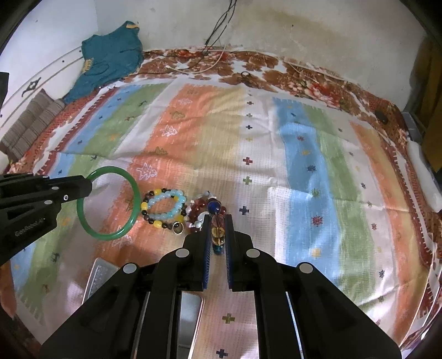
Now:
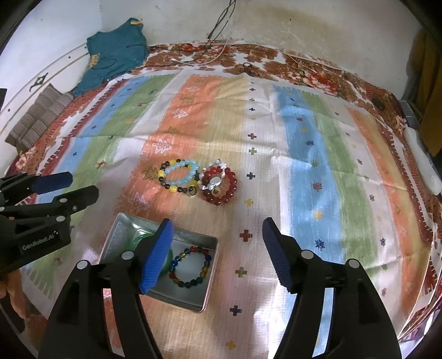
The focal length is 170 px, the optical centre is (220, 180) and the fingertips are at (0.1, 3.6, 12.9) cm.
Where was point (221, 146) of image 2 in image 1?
[212, 174]
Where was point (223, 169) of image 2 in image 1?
[213, 203]
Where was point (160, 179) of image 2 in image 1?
[144, 212]
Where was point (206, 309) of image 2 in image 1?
[193, 350]
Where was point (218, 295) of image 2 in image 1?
[204, 338]
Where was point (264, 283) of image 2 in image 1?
[252, 330]
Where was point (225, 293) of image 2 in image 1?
[211, 337]
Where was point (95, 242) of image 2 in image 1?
[79, 277]
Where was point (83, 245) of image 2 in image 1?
[67, 278]
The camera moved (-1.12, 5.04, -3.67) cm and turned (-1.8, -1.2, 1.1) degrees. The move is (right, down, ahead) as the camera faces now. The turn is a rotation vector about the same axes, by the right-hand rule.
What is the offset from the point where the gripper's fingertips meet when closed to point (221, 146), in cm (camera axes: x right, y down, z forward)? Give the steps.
Match in image 1: (212, 174)
Lens distortion: small
Corrected for the turn = (212, 174) rotated by (1.8, 1.2, -1.1) degrees = (215, 169)
Parallax in y = 169 - 146 = 23 px
Pixels from centre = 169 - 180 = -11 px
Depth = (focal length × move down - pixels from centre × move ahead) / parallax = (170 × 5.04 - (-11) × (-3.67)) / 23 = (856.8 - 40.37) / 23 = 816.43 / 23 = 35.5 cm
Right of the camera = (x - centre x) × depth / focal length = (221 - 220) × 35.5 / 170 = 0.2 cm
Down from the camera = (y - centre y) × depth / focal length = (146 - 180) × 35.5 / 170 = -7.1 cm
From the fingertips = (right, down, depth) - fingertips = (0.2, -7.1, 35.5) - (0.1, 3.6, 12.9) = (0.1, -10.7, 22.6) cm
Between the fingers? no
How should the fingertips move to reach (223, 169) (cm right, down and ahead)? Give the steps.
Match in image 1: (213, 203)
Lens distortion: small
Corrected for the turn = (213, 203) rotated by (1.8, 1.2, -1.1) degrees = (217, 198)
Parallax in y = 198 - 169 = 29 px
Pixels from centre = 198 - 180 = 18 px
Depth = (focal length × move down - pixels from centre × move ahead) / parallax = (170 × 5.04 - 18 × (-3.67)) / 29 = (856.8 - (-66.06)) / 29 = 922.86 / 29 = 31.8 cm
Right of the camera = (x - centre x) × depth / focal length = (223 - 220) × 31.8 / 170 = 0.6 cm
Down from the camera = (y - centre y) × depth / focal length = (169 - 180) × 31.8 / 170 = -2.1 cm
From the fingertips = (right, down, depth) - fingertips = (0.6, -2.1, 31.8) - (0.1, 3.6, 12.9) = (0.5, -5.7, 18.9) cm
Between the fingers? no
